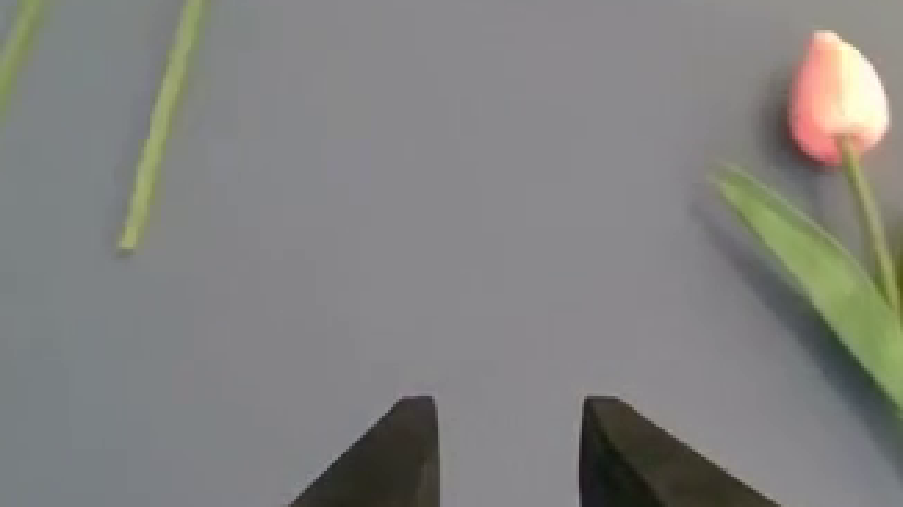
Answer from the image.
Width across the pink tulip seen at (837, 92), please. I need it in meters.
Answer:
0.031 m
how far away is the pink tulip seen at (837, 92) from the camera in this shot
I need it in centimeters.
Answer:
29.3 cm
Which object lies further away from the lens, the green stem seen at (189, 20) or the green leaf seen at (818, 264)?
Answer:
the green stem
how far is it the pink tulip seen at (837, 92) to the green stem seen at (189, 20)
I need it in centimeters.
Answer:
22.4 cm
